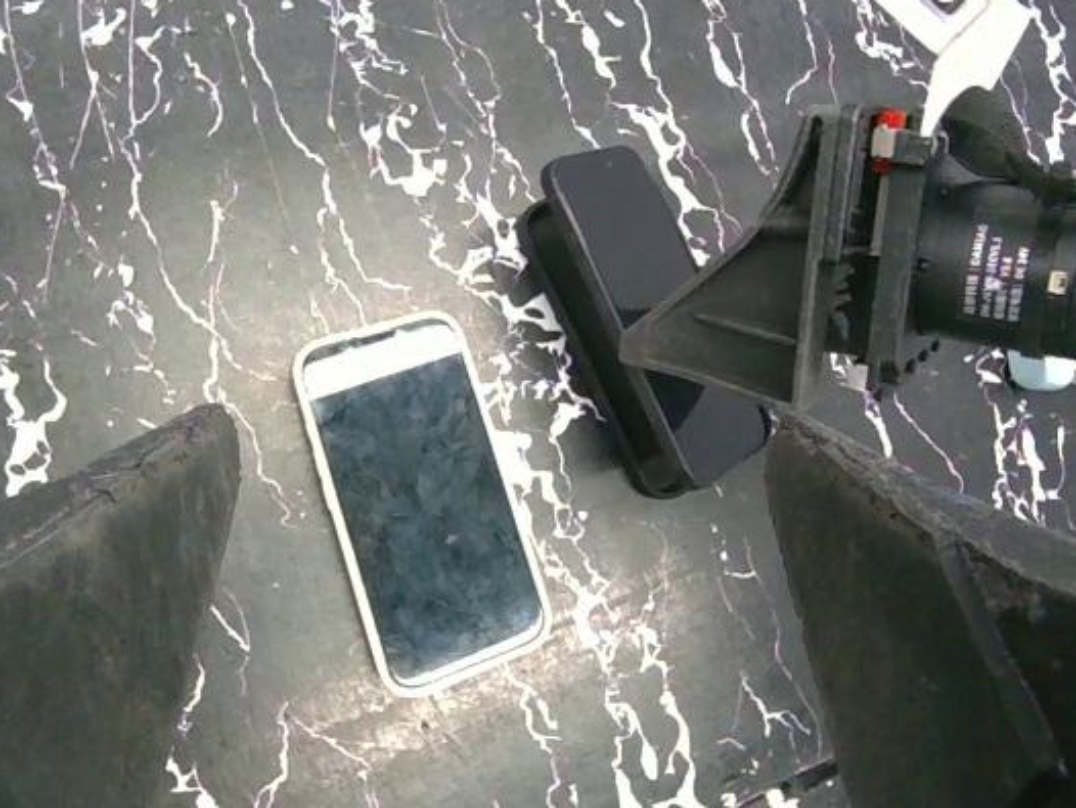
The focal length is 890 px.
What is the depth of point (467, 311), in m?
0.406
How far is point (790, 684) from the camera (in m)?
0.413
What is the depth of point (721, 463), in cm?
39.2
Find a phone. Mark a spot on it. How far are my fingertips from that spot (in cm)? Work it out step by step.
Where the fingertips would meet: at (499, 431), depth ≈ 14.9 cm
Phone: at (418, 500), depth ≈ 37.3 cm
Forward = object depth - fingertip depth = 37.3 - 14.9 = 22.4 cm
Right of the fingertips ≈ -3.8 cm
Down from the fingertips ≈ 5.6 cm
Total distance = √(forward² + right² + down²) = √(22.4² + (-3.8)² + 5.6²) = 23.4 cm
